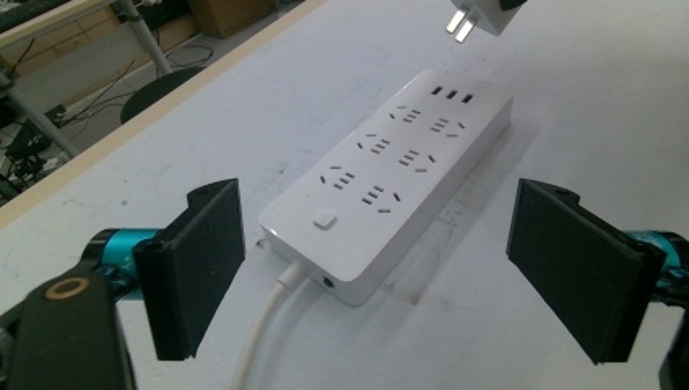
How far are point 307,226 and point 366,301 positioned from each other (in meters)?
0.058

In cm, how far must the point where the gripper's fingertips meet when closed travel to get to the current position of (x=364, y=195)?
12.1

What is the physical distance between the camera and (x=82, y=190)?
34.4cm

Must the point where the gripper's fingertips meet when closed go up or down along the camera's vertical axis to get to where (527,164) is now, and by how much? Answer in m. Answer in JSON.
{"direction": "up", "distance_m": 0.025}

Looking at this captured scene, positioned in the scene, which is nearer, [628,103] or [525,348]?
[525,348]

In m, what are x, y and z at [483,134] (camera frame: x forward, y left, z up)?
(0.260, -0.103, 0.045)

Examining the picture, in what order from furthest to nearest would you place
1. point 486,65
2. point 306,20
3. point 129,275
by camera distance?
point 306,20, point 486,65, point 129,275

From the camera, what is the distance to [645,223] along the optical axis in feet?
0.710

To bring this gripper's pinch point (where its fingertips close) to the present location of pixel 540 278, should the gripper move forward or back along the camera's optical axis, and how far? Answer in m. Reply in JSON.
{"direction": "back", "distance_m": 0.019}

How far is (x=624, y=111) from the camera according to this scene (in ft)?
0.942

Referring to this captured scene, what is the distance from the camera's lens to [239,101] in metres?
0.408

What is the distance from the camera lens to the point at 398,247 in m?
0.219

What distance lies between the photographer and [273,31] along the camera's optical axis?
1.789 ft

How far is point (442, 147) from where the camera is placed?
0.252 m

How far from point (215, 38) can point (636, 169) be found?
2606 mm

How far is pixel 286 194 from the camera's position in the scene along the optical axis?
246 mm

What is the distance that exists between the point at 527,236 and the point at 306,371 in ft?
0.475

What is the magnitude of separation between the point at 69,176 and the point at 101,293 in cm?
40.6

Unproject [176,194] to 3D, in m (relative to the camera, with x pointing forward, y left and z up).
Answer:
(0.314, 0.150, 0.001)

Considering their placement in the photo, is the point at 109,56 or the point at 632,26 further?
the point at 109,56

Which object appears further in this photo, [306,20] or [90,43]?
[90,43]

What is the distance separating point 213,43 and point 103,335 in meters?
2.619

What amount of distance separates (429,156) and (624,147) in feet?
0.493

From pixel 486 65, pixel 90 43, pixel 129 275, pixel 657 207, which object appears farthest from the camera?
pixel 90 43

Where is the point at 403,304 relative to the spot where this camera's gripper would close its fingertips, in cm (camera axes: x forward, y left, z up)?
(9.6, -2.5, -6.3)

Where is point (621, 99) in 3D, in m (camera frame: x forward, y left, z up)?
(0.297, -0.235, 0.081)

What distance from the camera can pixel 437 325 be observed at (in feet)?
0.644
